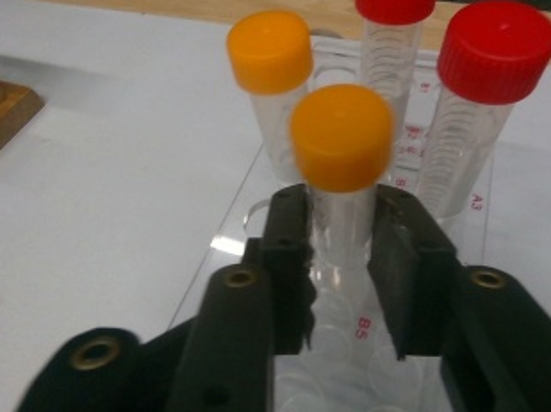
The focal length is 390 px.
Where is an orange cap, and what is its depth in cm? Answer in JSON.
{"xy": [341, 122], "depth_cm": 6.3}
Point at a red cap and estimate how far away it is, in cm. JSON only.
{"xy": [501, 38], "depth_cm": 7.4}
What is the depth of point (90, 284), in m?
0.195
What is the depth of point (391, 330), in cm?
8.6
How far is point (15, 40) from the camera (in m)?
0.333
